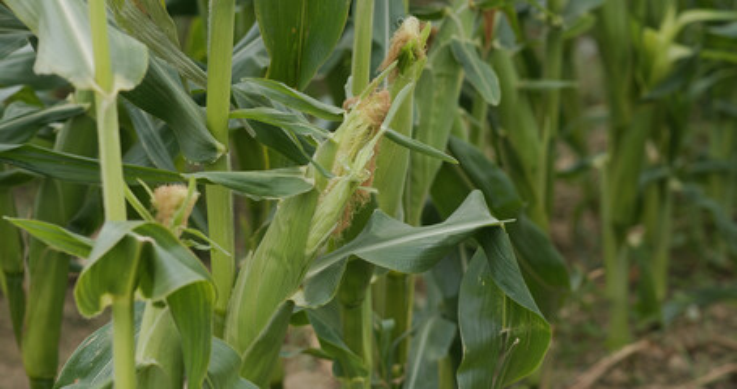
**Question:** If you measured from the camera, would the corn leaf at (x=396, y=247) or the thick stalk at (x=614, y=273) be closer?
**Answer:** The corn leaf

